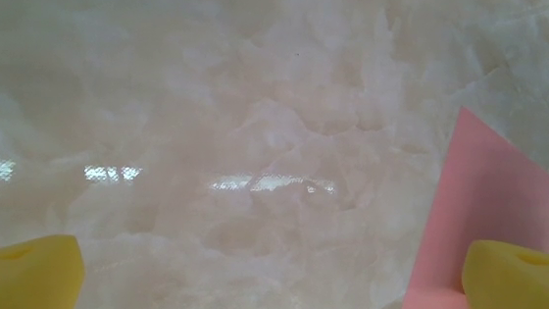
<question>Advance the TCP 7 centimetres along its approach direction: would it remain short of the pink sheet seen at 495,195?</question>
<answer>Yep</answer>
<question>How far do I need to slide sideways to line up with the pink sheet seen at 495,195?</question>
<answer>Right: 16.0 centimetres</answer>
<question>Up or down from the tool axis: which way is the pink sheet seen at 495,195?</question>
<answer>Down</answer>
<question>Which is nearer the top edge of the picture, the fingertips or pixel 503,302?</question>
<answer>The fingertips</answer>
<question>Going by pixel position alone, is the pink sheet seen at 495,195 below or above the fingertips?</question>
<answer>Above</answer>
